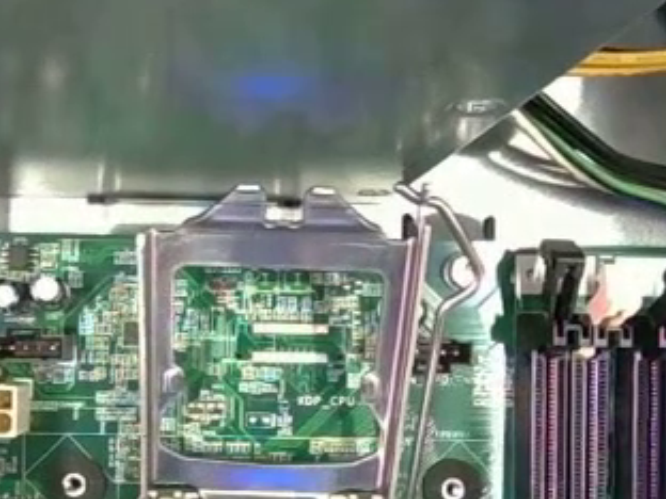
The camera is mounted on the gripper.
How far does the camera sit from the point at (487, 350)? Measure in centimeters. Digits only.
17.4
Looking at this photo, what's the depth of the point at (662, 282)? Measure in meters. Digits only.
0.167
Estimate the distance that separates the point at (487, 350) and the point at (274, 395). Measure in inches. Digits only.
1.7
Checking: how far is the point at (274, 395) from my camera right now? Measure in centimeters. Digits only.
16.6
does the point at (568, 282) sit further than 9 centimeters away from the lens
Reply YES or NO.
YES
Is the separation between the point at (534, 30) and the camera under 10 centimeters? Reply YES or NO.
YES
